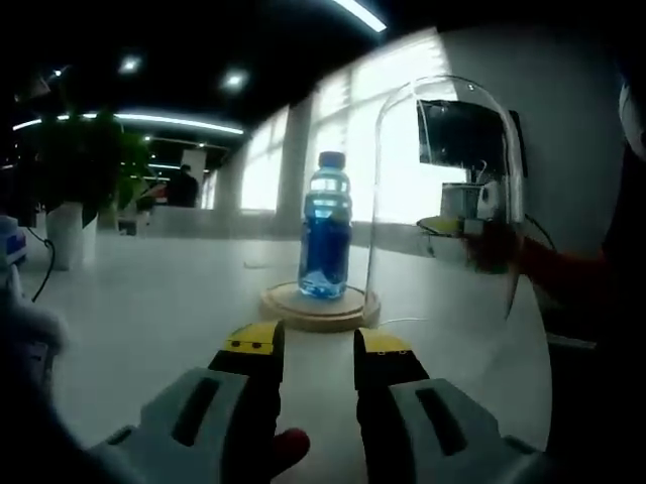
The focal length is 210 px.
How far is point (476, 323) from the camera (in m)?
0.24
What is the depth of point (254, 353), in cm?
7.6
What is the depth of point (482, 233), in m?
0.27
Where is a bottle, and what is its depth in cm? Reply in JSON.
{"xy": [328, 202], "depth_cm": 27.9}
